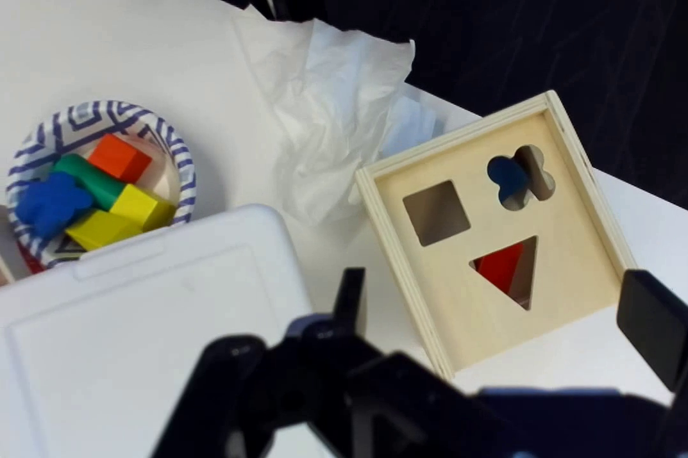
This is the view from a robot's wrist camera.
The width of the wooden box is 14.2 cm.
The nearer to the camera, of the patterned bowl and the wooden box, is the wooden box.
